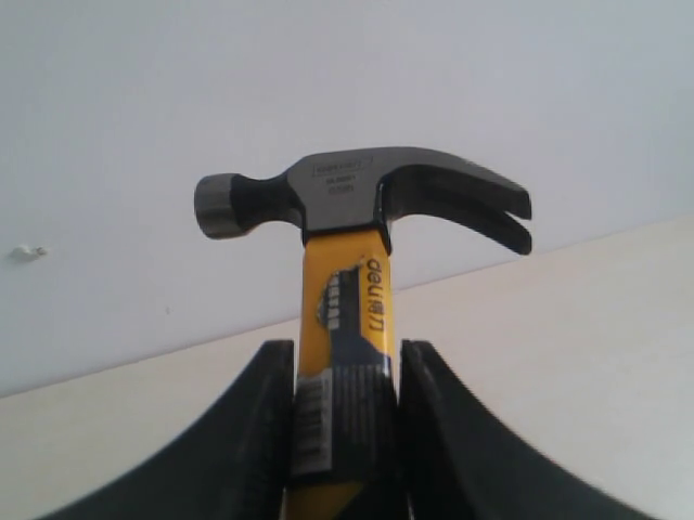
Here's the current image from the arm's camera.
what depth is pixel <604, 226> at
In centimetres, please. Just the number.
73
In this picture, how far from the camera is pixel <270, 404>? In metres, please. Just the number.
0.09
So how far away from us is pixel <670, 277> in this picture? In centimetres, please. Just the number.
68
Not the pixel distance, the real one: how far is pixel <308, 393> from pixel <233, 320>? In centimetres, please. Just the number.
42
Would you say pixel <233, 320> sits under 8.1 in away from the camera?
no
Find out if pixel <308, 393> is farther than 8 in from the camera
no
